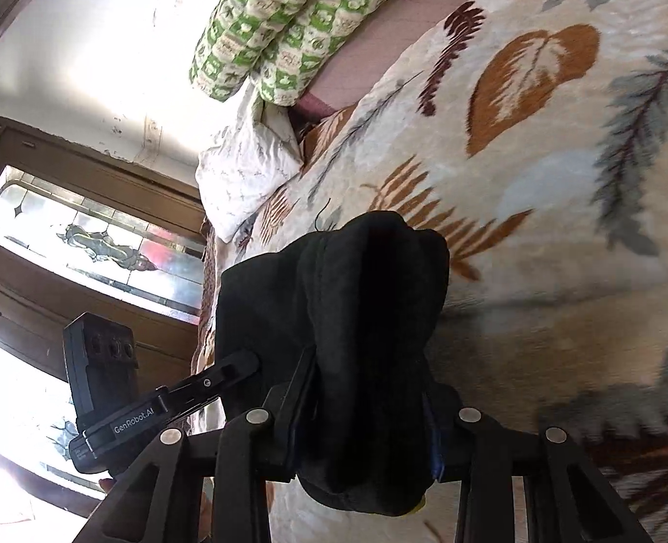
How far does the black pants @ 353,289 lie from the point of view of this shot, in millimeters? The black pants @ 353,289 sits about 113 mm away.
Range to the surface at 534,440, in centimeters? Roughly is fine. Somewhere near 6 cm.
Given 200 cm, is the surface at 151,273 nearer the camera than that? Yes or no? Yes
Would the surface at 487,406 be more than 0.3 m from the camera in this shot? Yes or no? No
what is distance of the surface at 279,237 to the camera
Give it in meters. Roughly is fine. Estimated at 0.51 m.
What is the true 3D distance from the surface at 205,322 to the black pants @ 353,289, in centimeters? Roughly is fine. I'd say 85 cm.
